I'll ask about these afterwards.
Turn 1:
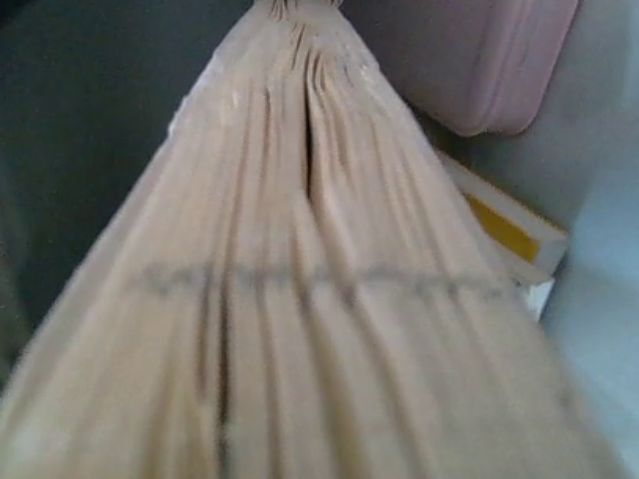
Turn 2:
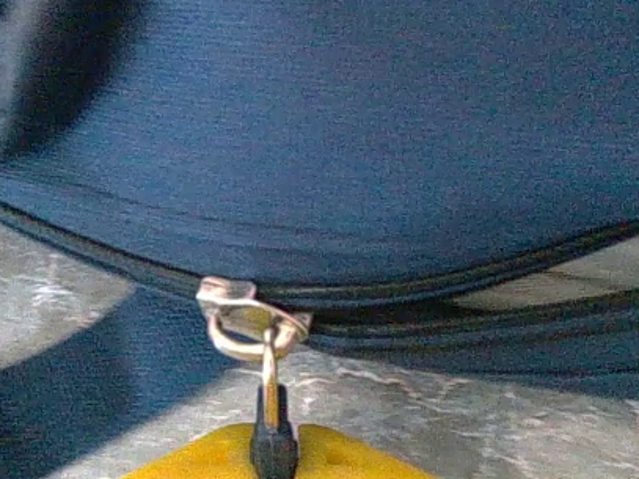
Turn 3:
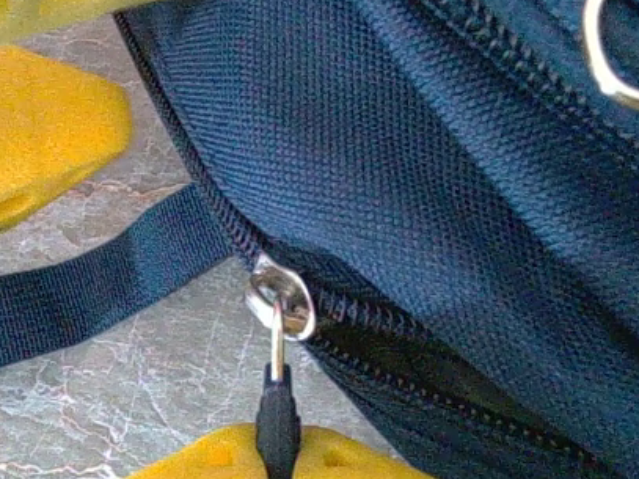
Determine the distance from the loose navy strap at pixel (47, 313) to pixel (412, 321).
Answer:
11.8 centimeters.
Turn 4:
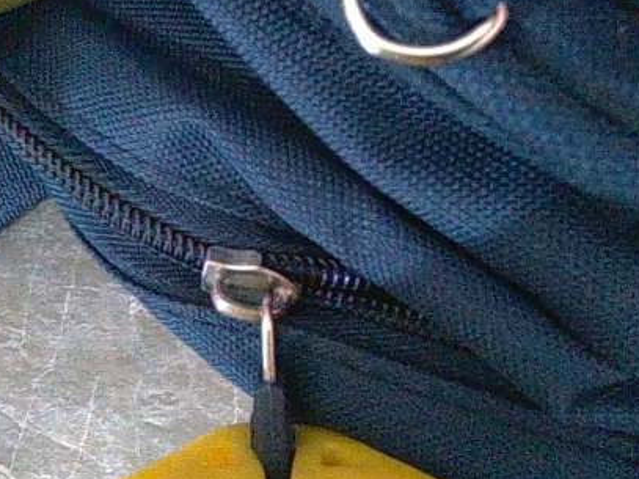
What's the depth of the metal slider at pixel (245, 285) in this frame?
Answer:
10.0 centimeters.
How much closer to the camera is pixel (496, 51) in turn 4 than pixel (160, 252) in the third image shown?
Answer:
9.0 centimeters.
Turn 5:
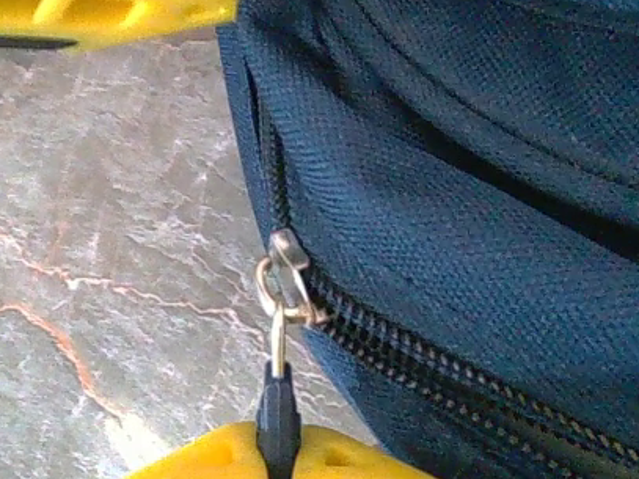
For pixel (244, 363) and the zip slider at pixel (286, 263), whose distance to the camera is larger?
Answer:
Pixel (244, 363).
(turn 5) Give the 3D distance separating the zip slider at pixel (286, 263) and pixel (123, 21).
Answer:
4.7 centimeters.
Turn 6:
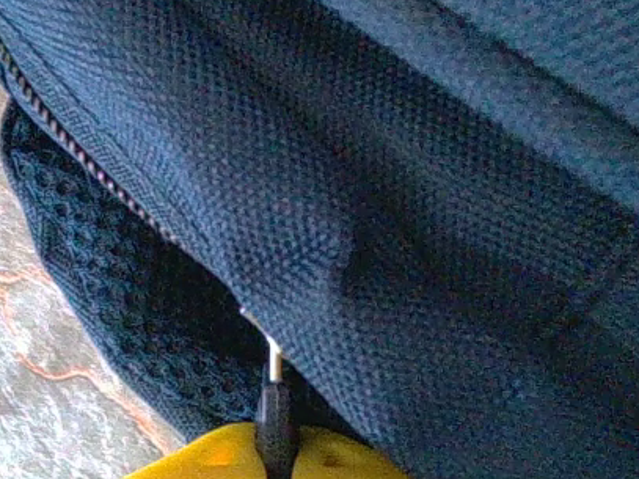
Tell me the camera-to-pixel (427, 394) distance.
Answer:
6.4 centimeters.
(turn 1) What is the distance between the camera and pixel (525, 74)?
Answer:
21.3 centimeters.
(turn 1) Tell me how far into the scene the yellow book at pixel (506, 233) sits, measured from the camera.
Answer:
22.5 centimeters.
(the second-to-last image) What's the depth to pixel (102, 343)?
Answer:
16.2 centimeters.
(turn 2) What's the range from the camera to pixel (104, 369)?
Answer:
12.3 centimeters.
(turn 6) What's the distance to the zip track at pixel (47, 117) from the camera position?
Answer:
8.8 centimeters.
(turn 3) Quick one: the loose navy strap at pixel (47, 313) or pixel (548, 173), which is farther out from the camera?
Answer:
The loose navy strap at pixel (47, 313).
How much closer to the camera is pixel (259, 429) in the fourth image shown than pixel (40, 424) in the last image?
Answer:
6.9 centimeters.
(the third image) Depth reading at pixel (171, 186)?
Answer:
17.4 centimeters.
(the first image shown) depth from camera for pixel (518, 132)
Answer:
23.3 centimeters.
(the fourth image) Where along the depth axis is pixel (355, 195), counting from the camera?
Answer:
8.9 centimeters.
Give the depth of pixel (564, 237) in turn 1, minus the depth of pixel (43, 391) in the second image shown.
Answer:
9.8 centimeters.
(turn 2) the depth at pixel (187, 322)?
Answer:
12.1 centimeters.
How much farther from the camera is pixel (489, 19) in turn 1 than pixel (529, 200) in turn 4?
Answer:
12.6 centimeters.
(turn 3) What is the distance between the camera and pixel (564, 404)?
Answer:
7.9 centimeters.
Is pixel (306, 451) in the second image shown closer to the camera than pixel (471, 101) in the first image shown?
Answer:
Yes.
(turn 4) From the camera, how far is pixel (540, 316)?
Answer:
8.8 centimeters.
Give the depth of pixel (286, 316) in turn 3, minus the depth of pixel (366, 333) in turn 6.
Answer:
2.6 centimeters.
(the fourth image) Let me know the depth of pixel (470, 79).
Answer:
7.2 centimeters.
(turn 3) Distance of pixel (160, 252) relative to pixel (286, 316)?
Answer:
8.0 centimeters.
